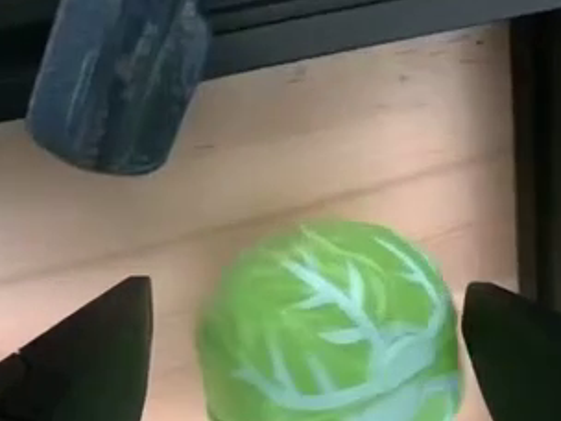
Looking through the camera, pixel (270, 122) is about 13.0 cm away.
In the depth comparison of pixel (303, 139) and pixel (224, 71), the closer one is pixel (224, 71).
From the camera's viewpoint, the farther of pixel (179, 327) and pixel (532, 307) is pixel (179, 327).
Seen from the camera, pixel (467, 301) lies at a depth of 11.0 cm.
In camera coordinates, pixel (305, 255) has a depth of 10.1 cm.
